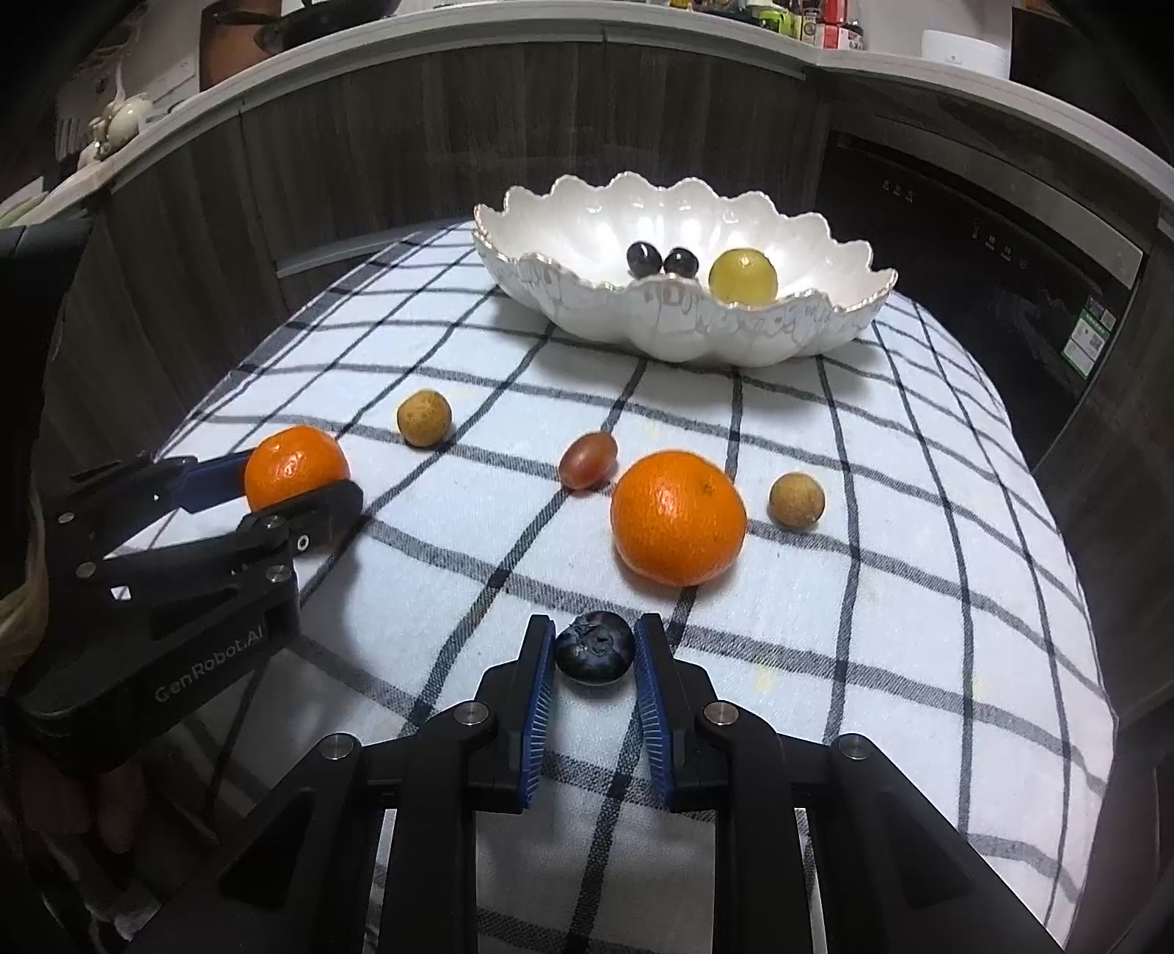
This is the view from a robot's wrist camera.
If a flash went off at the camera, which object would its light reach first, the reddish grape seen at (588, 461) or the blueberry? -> The blueberry
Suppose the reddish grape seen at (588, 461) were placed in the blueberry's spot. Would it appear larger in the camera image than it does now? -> Yes
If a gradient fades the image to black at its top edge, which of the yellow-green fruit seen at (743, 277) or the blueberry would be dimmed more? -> The yellow-green fruit
